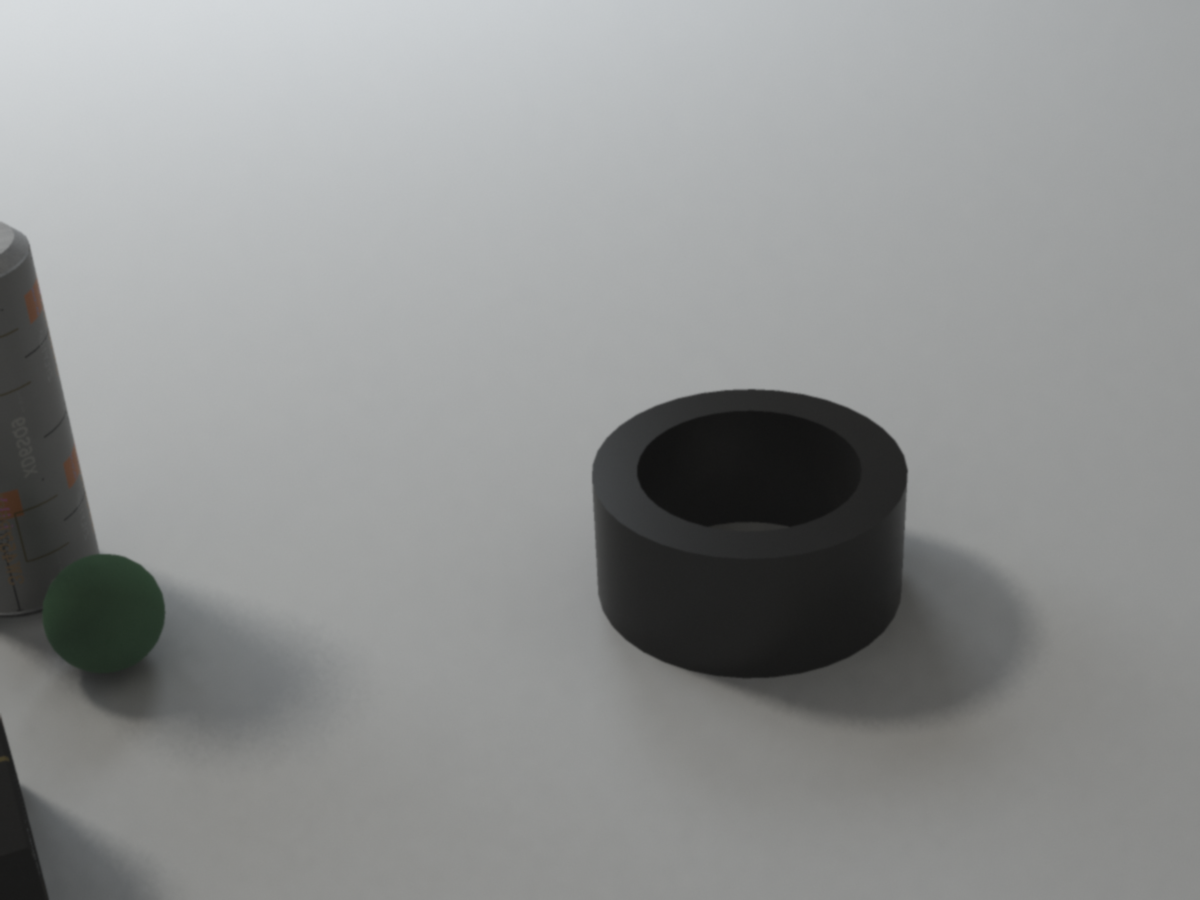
Q: Report the depth value at the ball @ (103, 613).
A: 60.0 cm
Q: Under 27 cm from the camera, the point at (51, 417)?
A: nope
Q: The point at (410, 433): less than 50 cm from camera?
A: nope
Q: How far into the scene is the point at (8, 494), counting from the camera?
A: 62.4 cm
Q: Which one is more in the foreground, the point at (20, 426) or the point at (169, 227)?
A: the point at (20, 426)
Q: Of the point at (557, 106) and the point at (39, 372), which is a longer way from the camera?
A: the point at (557, 106)
